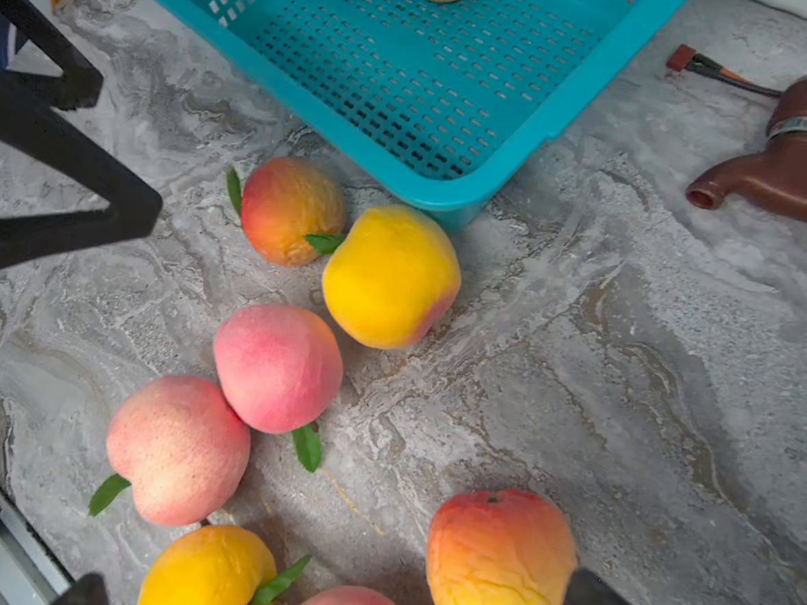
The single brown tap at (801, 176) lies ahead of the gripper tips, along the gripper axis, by 0.204 meters.
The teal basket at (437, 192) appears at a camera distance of 0.215 meters.
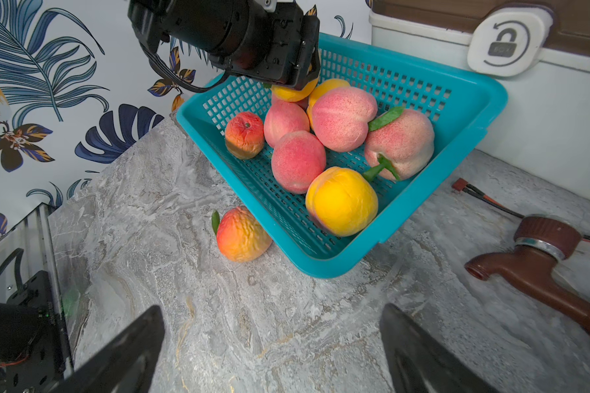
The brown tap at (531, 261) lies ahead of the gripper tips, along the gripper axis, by 0.094 meters.
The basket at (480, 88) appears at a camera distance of 0.220 meters.
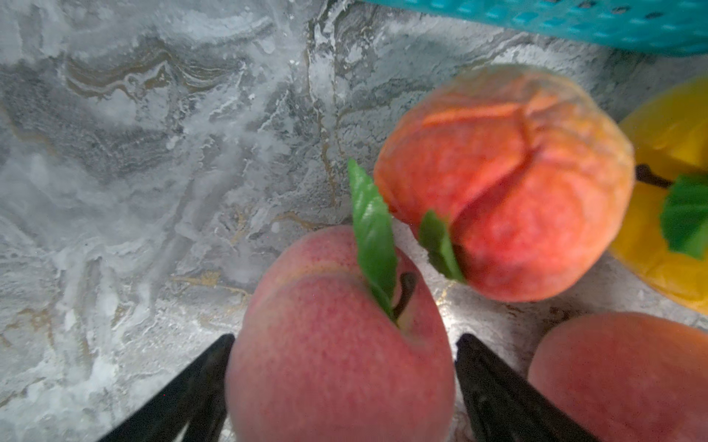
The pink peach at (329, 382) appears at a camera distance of 0.062 meters.
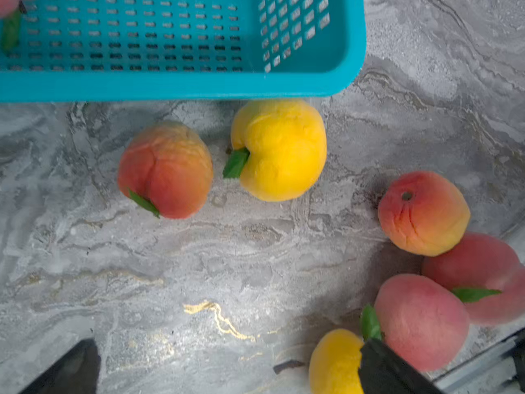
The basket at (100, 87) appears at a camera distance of 0.134 meters.
